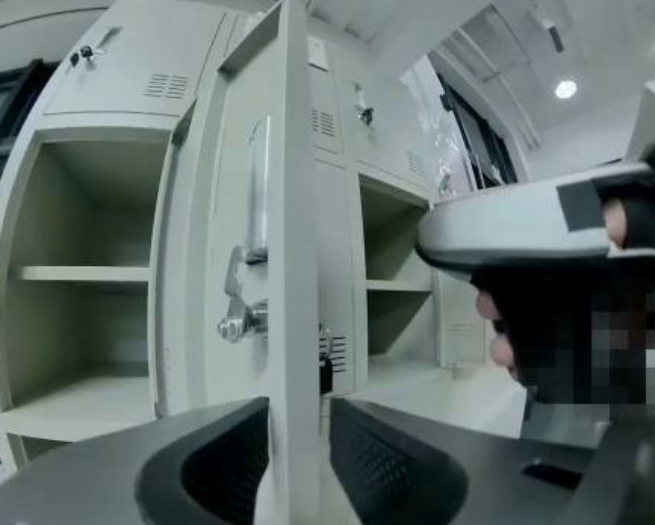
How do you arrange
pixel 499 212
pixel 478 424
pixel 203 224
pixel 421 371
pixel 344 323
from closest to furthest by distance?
pixel 499 212 → pixel 203 224 → pixel 344 323 → pixel 421 371 → pixel 478 424

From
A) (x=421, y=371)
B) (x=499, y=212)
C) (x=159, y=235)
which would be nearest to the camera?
(x=499, y=212)

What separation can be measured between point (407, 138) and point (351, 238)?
39.5cm

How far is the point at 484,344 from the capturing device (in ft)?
1.51

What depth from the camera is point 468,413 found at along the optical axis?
1.764 feet

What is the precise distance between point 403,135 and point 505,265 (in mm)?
629

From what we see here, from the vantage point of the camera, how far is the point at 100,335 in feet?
1.34

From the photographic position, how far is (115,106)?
0.772 feet

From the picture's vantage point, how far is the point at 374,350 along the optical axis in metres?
0.74

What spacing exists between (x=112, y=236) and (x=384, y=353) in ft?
2.96

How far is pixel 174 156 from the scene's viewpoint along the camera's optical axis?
276mm

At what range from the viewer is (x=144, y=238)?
53.0 centimetres

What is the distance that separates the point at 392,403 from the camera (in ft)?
1.30

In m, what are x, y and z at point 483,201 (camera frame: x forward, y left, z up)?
(0.081, -0.060, 0.024)

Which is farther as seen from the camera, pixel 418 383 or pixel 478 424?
pixel 478 424

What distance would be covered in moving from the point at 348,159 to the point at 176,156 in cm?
31.4

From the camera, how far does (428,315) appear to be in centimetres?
59.5

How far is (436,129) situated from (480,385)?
98.3 cm

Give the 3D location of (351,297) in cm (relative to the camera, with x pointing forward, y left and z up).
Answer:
(38.5, -4.2, -5.9)

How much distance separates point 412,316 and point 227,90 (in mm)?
655

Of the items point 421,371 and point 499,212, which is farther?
point 421,371

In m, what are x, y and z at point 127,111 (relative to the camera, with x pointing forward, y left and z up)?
(0.246, 0.296, 0.249)

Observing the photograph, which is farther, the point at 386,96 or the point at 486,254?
the point at 386,96
